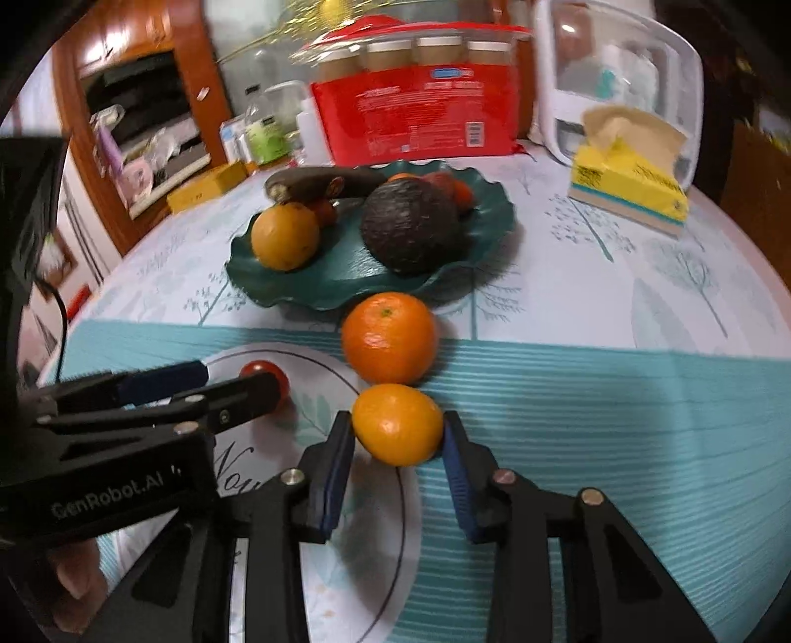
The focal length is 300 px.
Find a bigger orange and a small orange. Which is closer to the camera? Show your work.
Bigger orange: at (388, 336), depth ≈ 12.7 cm
Small orange: at (396, 420), depth ≈ 10.4 cm
Compare the depths: 10.4 < 12.7
Answer: small orange
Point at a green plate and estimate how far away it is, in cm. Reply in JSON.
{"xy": [341, 273], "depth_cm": 21.0}
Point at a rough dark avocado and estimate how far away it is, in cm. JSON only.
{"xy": [410, 226], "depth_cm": 15.8}
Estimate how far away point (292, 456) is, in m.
0.130
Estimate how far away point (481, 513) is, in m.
0.066
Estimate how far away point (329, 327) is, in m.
0.182
